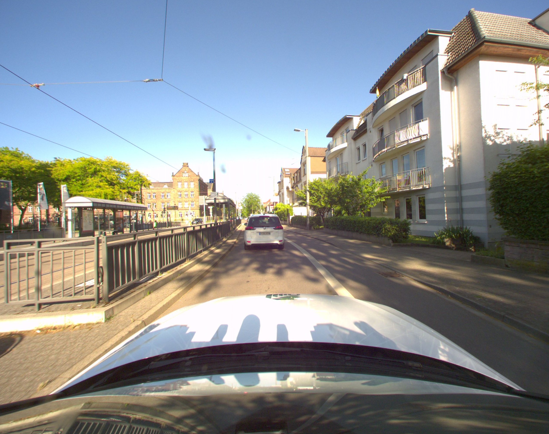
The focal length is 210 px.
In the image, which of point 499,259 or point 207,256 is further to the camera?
point 207,256

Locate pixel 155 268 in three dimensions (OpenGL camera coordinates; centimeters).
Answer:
(-247, -105, -447)

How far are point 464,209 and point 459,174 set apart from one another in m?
1.83

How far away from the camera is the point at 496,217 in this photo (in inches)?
197

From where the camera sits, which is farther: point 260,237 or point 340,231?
point 340,231

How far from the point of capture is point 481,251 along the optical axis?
577 cm

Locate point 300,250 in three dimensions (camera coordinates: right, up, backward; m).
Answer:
(1.13, -1.45, -9.07)

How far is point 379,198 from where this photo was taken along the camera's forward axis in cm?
1392

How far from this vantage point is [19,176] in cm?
3678

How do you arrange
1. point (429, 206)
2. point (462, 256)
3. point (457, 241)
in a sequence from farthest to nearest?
point (429, 206) > point (457, 241) > point (462, 256)

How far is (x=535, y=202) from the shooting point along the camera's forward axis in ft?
13.9

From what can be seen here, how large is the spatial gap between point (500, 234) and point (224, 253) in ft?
27.5

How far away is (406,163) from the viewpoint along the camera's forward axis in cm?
1512

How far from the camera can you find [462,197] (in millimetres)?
10561

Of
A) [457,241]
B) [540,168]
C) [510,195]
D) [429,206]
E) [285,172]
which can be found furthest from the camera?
[285,172]

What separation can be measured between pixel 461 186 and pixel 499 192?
23.6ft

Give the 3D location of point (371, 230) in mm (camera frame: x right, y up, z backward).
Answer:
(4746, -648, -10182)

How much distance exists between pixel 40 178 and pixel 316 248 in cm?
4634

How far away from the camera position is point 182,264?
5637 mm

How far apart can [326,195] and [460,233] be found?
8.63m

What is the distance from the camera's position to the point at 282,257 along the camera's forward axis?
7753 mm

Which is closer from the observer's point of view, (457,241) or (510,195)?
(510,195)

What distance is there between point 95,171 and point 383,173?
44191 mm
